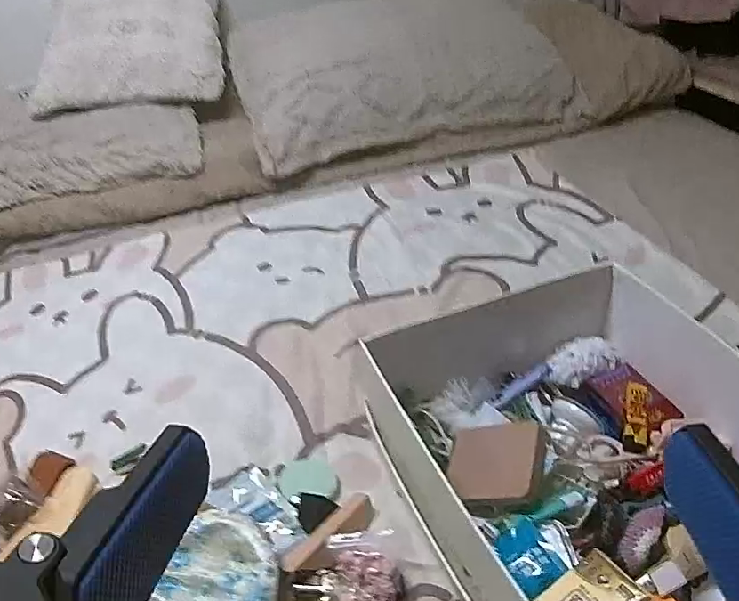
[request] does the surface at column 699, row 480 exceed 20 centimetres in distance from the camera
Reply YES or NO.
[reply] NO
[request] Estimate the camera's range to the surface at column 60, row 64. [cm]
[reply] 85.2 centimetres
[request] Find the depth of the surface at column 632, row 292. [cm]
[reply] 47.7 centimetres
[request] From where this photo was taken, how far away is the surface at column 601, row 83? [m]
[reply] 1.069 metres
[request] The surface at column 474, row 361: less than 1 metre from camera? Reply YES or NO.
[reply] YES
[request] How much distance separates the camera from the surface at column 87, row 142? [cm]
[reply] 85.3 centimetres
